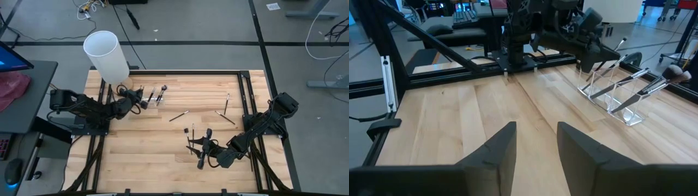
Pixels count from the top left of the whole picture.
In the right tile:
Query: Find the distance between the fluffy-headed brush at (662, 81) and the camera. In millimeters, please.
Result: That's 347 mm.
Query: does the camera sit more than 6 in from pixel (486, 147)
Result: no
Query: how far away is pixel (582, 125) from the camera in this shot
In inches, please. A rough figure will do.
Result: Close to 15 in.
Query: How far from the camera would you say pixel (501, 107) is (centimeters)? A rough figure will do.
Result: It's 44 cm away.
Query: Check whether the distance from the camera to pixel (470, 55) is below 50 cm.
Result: no
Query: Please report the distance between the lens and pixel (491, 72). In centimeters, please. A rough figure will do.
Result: Depth: 59 cm.
